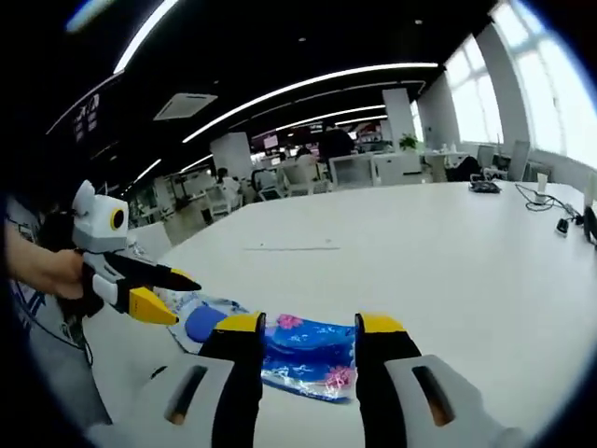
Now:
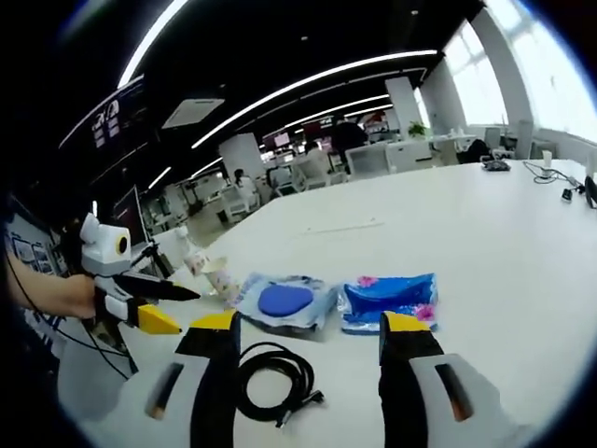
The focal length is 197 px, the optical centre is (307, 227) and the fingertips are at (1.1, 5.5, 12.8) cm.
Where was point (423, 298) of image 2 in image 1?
[343, 360]
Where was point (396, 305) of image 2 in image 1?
[313, 361]
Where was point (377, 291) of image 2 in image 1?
[293, 340]
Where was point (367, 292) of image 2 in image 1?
[283, 338]
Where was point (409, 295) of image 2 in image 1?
[327, 353]
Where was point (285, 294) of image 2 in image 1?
[210, 319]
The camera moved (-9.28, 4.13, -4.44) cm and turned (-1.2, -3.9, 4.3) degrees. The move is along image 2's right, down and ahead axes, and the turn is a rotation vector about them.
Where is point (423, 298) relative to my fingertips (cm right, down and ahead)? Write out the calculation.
Match in image 1: (343, 360)
Lens distortion: too large to triangulate
Depth ≈ 21.9 cm
Right of the camera ≈ 15.6 cm
Down from the camera ≈ 9.5 cm
Offset = (right, down, depth) - fingertips = (15.6, 9.5, 21.9) - (1.1, 5.5, 12.8) = (14.5, 4.0, 9.1) cm
Between the fingers? no
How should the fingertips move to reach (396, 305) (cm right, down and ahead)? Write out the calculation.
Match in image 1: (313, 361)
Lens distortion: too large to triangulate
Depth ≈ 23.2 cm
Right of the camera ≈ 12.1 cm
Down from the camera ≈ 10.6 cm
Offset = (right, down, depth) - fingertips = (12.1, 10.6, 23.2) - (1.1, 5.5, 12.8) = (11.0, 5.1, 10.4) cm
Between the fingers? no
